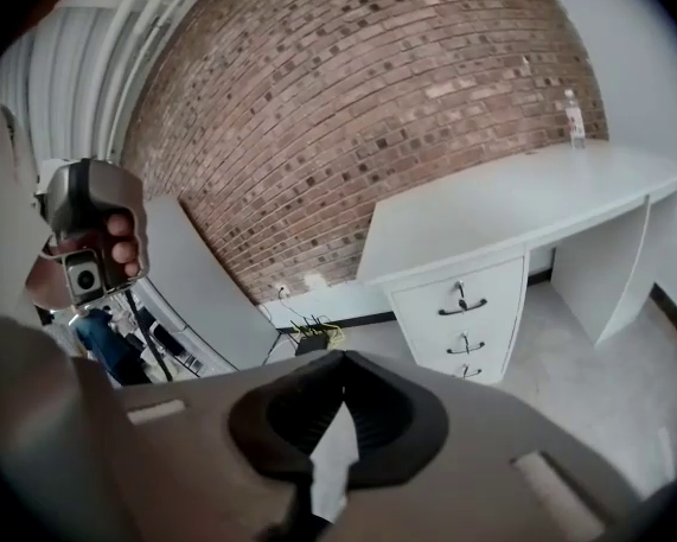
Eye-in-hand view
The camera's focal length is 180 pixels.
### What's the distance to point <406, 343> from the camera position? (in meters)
I'd say 1.005 m.

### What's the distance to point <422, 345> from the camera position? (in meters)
I'd say 0.512 m.

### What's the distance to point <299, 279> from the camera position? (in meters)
I'd say 1.285 m.

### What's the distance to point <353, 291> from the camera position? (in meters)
I'd say 1.188 m.

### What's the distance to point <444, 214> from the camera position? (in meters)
I'd say 0.453 m.

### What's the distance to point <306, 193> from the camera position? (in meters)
I'd say 0.909 m.

